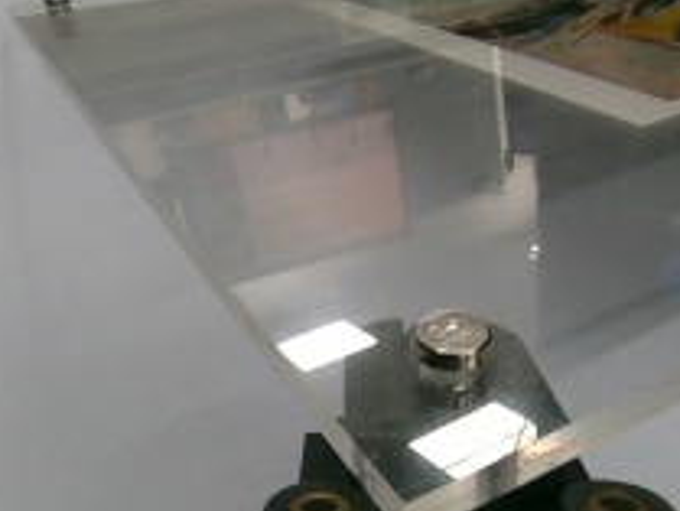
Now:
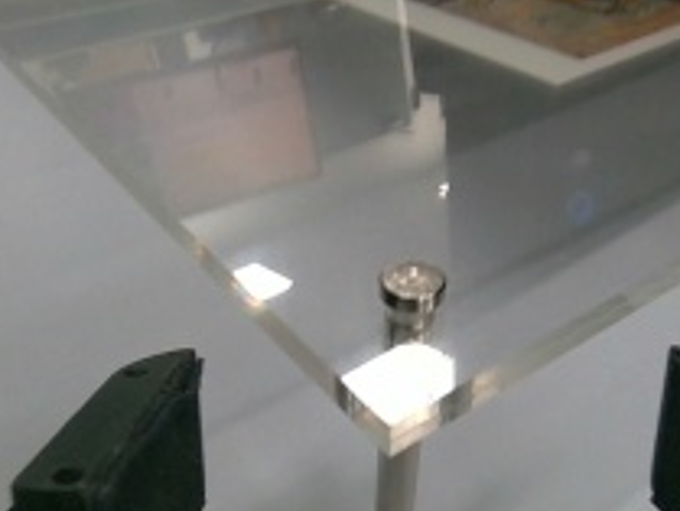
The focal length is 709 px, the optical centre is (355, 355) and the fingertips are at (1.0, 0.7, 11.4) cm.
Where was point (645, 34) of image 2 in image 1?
out of view
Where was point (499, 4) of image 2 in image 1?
[582, 48]
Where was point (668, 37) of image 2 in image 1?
out of view
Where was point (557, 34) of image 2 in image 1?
[645, 76]
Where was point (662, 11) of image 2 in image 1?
out of view
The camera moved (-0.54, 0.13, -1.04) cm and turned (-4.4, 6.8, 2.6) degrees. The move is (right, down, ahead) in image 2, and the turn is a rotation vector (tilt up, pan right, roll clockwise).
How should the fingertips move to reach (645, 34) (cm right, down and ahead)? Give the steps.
Same point in image 1: out of view, so can't triangulate
Estimated depth ≈ 15.7 cm
Right of the camera = (x - centre x) * depth / focal length = (645 - 355) * 15.7 / 709 = 6.4 cm
Down from the camera = (y - centre y) * depth / focal length = (34 - 355) * 15.7 / 709 = -7.1 cm
Offset = (right, down, depth) - fingertips = (6.4, -7.1, 15.7) - (1.0, 0.7, 11.4) = (5.4, -7.8, 4.3) cm
Would the fingertips close on that exact spot? no
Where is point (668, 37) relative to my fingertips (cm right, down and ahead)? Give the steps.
Same point in image 1: out of view, so can't triangulate
Estimated depth ≈ 15.6 cm
Right of the camera ≈ 7.0 cm
Down from the camera ≈ -7.1 cm
Offset = (right, down, depth) - fingertips = (7.0, -7.1, 15.6) - (1.0, 0.7, 11.4) = (6.0, -7.8, 4.2) cm
Would the fingertips close on that exact spot? no
